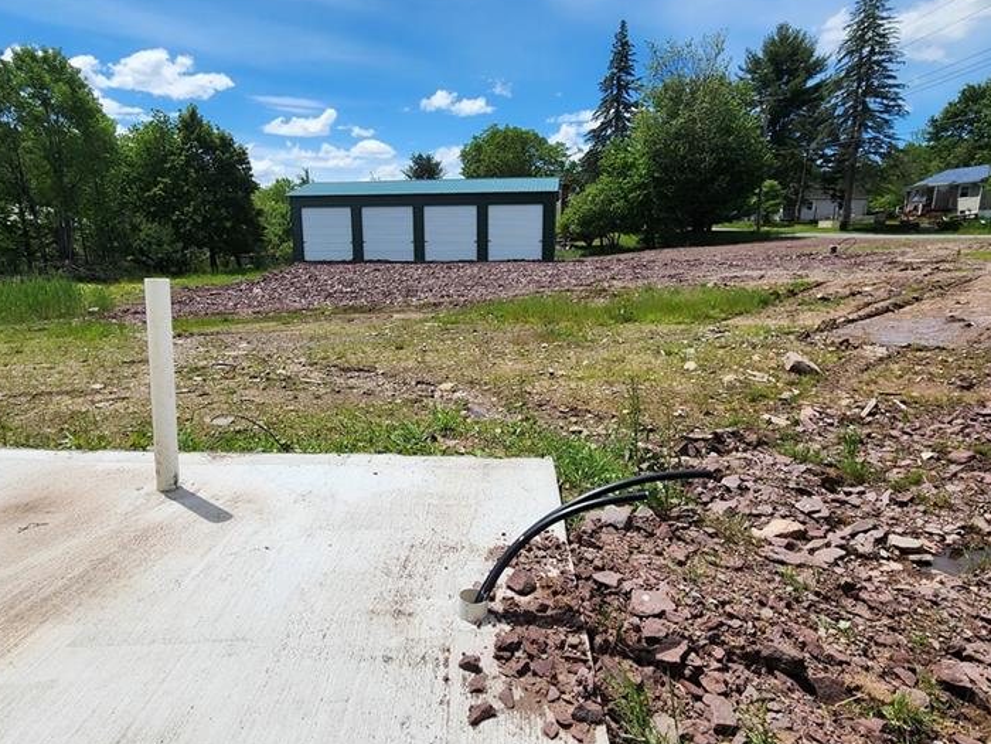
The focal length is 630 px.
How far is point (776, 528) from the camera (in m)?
2.689
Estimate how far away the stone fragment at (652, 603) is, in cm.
207.6
